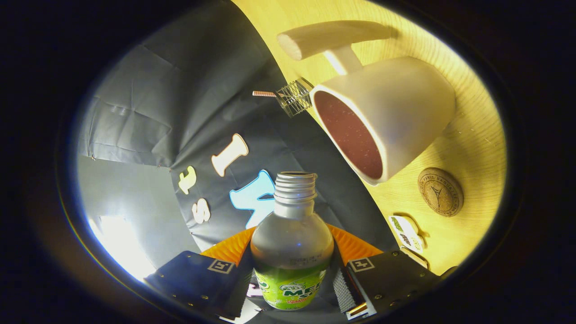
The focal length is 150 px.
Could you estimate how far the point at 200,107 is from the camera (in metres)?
0.711

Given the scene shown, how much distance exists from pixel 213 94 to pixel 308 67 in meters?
0.675

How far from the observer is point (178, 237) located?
2.991 ft

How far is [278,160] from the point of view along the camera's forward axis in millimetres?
708

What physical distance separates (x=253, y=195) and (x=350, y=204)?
0.470 metres

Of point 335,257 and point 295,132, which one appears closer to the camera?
point 335,257

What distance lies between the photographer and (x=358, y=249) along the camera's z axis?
3.38 inches

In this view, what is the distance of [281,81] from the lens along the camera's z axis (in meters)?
0.700

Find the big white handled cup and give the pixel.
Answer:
(396, 122)

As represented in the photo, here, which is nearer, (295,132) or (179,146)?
(295,132)

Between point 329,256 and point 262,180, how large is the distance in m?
0.652

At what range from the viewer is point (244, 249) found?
0.089m

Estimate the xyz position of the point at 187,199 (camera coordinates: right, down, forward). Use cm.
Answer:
(-81.0, 28.1, 90.0)

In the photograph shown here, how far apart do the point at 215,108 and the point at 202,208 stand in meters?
0.756

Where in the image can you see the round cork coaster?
[439,191]

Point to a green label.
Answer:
(291, 289)

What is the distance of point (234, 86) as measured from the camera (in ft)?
2.238

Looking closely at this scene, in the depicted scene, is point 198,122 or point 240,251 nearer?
point 240,251

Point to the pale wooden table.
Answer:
(472, 148)

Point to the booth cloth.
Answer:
(144, 78)

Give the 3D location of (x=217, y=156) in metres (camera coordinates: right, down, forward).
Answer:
(-0.481, -0.079, 0.846)

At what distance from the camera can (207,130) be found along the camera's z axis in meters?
0.838
